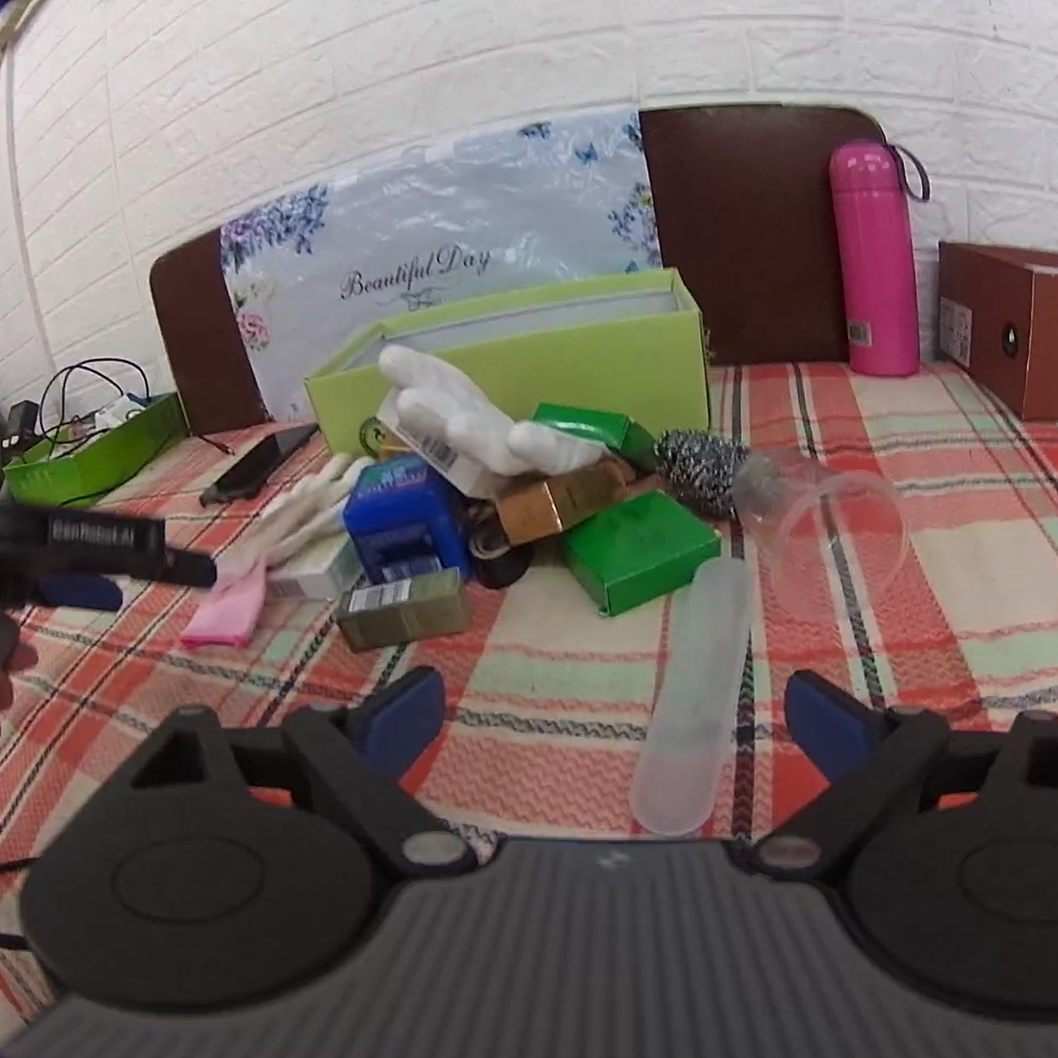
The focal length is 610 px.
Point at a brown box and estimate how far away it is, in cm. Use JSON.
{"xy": [544, 509], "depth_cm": 27.9}
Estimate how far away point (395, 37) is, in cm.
42.2
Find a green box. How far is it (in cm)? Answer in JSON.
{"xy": [643, 548], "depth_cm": 28.0}
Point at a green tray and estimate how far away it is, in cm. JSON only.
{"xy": [159, 420], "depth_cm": 63.5}
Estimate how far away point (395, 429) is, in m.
0.27
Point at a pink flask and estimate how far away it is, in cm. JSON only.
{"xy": [869, 181], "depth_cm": 38.6}
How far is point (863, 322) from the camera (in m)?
0.45
